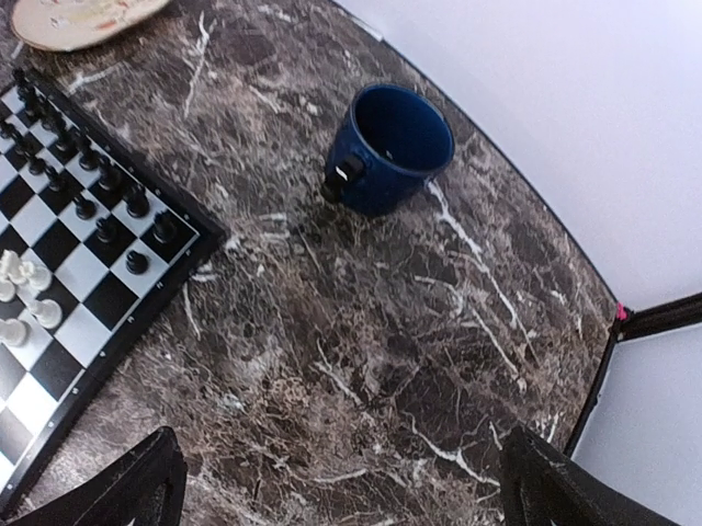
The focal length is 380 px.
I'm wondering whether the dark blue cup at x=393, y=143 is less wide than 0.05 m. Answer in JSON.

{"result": false}

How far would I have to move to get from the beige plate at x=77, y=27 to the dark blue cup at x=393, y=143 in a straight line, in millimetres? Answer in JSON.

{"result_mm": 372}

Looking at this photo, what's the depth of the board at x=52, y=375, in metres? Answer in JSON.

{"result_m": 0.195}

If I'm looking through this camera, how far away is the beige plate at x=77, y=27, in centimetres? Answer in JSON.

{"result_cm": 28.5}

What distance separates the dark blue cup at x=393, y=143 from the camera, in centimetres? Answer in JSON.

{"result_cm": 33.6}

